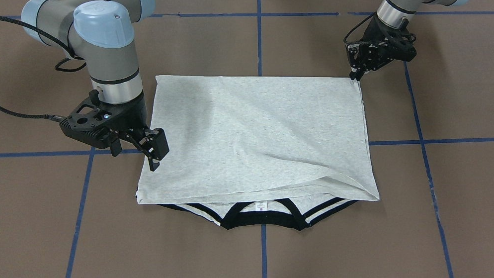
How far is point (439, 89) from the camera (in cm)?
92.3
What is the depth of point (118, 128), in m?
0.595
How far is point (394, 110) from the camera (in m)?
0.889
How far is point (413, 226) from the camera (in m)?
0.769
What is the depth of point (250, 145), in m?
0.828
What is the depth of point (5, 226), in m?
0.739
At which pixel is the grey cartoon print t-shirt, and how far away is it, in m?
(244, 151), 0.809 m
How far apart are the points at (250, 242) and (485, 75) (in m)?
0.766
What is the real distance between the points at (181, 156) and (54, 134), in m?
0.309
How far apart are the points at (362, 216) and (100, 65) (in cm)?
61.1
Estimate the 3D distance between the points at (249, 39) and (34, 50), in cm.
57.6
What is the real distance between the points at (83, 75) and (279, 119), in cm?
52.4
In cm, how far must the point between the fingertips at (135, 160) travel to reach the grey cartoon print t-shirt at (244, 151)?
23.6
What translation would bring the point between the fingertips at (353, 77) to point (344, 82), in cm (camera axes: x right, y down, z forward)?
-2.6, 1.2, -0.6
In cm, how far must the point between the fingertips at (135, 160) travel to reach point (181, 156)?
12.4
